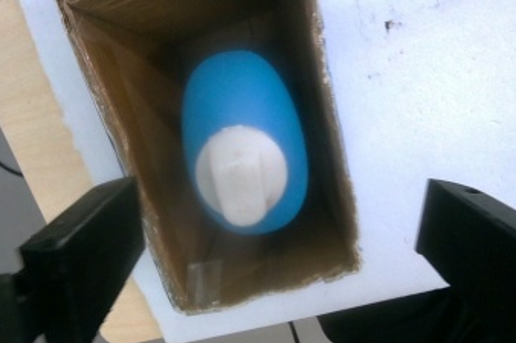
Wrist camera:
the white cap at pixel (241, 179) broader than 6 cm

No.

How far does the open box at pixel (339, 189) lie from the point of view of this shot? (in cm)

15.4 cm.

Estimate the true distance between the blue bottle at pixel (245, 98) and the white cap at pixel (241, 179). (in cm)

3.9 cm.

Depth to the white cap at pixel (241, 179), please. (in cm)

10.9 cm.

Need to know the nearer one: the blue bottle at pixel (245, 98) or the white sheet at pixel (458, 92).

The blue bottle.

